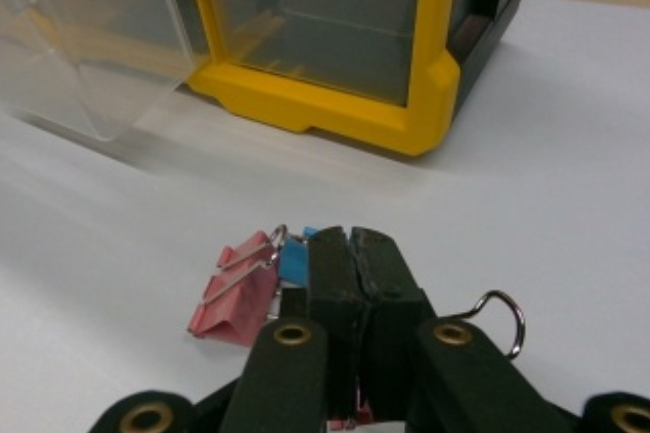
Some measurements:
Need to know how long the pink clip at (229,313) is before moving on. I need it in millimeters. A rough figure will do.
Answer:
44 mm
